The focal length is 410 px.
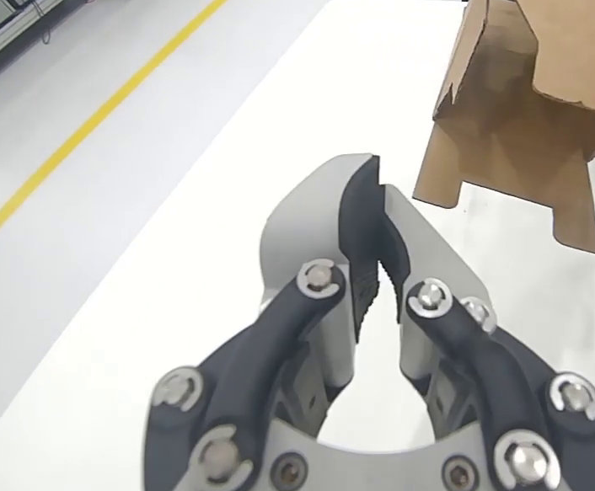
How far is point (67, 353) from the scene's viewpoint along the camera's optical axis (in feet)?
1.519

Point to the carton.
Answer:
(590, 39)

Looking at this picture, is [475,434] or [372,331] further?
[372,331]

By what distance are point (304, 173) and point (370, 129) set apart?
3.70 inches

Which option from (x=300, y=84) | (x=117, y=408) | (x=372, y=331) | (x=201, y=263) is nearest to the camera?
(x=372, y=331)

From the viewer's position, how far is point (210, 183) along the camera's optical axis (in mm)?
510

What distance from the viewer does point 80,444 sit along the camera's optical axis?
40.7cm

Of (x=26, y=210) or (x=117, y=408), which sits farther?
(x=26, y=210)

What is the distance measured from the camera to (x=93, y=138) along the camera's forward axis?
1.844 meters

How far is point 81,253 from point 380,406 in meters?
1.439

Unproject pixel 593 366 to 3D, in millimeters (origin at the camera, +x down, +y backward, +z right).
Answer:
(93, -271, 216)

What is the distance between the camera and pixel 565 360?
281mm

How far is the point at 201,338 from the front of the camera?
41.4 cm

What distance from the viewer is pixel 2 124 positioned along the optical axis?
7.169 feet

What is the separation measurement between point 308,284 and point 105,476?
380 mm

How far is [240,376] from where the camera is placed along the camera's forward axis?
3.13 inches

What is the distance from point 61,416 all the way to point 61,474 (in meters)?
0.051

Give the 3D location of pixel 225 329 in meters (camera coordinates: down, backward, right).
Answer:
(0.078, -0.409, -0.066)
